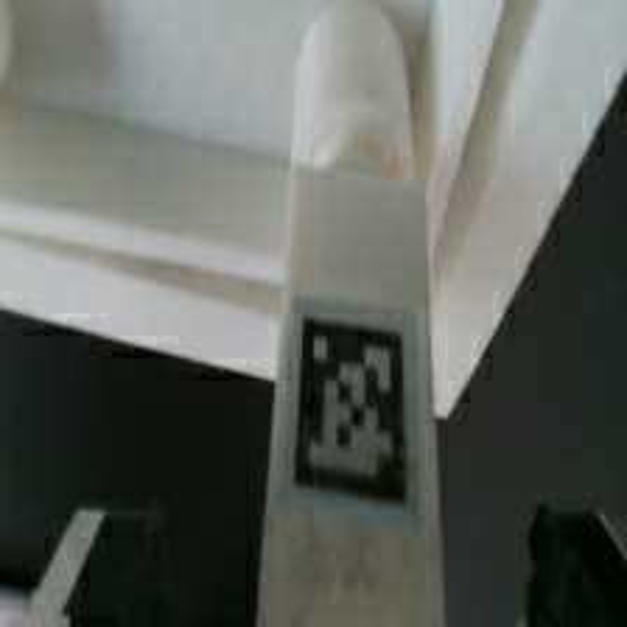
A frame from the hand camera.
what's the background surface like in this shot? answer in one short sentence it's a plain, very dark grey or black surface.
i need the depth for the spot at column 527, row 314
(Unit: cm) roughly 18cm
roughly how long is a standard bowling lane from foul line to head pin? about 60 feet (18 m)
Hey, which is nearer the camera, the panel seen at column 169, row 211 or the leg seen at column 354, row 421? the leg
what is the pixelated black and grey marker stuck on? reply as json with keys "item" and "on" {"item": "pixelated marker", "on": "long white bar"}
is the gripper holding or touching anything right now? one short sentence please no, its fingers look open and there's a gap on each side between them and the nearest piece.
What is the distance between the camera and the spot at column 51, row 135? (Unit: cm) roughly 13cm
Please tell me whether the spot at column 382, row 155 or the spot at column 404, row 561 is farther from the camera. the spot at column 382, row 155
